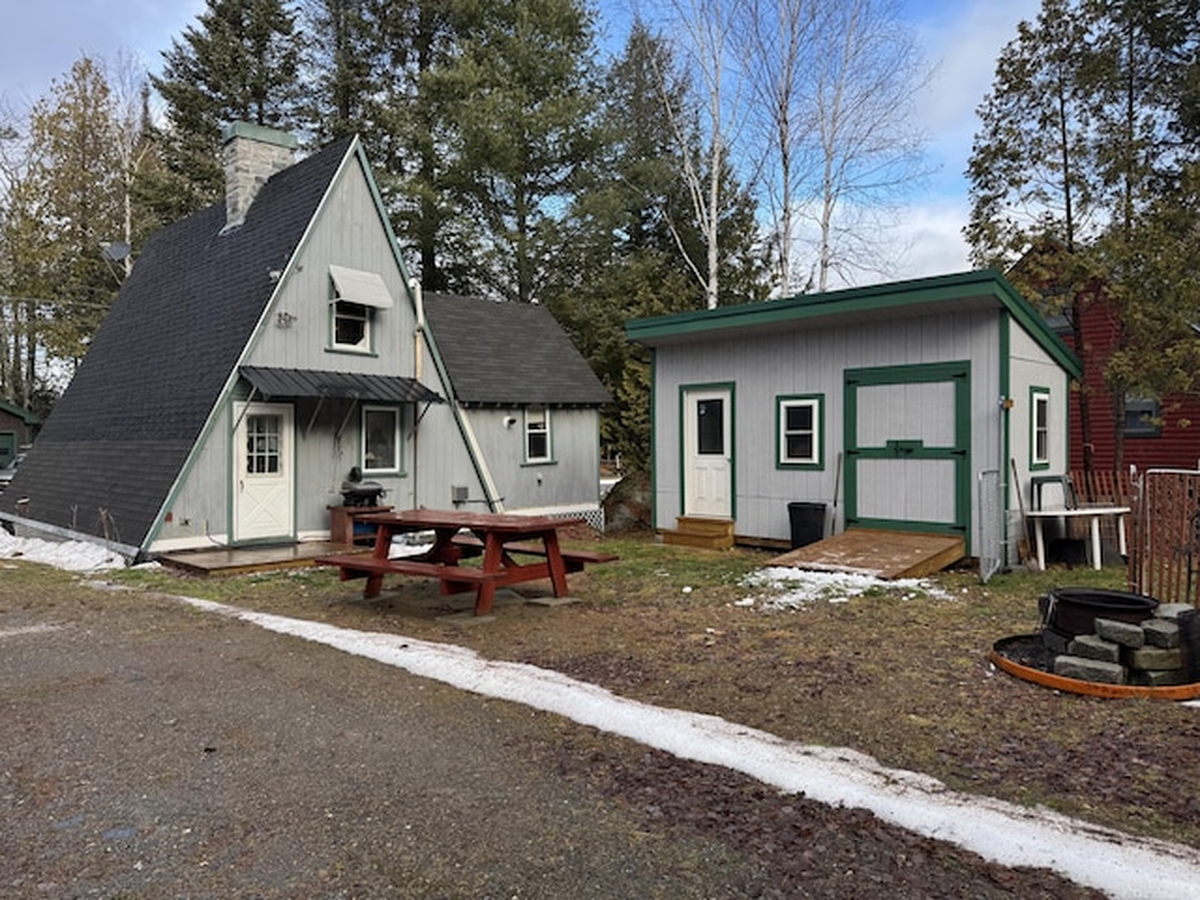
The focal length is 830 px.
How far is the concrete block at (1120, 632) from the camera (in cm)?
506.6
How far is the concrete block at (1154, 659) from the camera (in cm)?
496.1
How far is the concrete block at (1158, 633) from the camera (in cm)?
499.2
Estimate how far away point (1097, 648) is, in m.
5.17
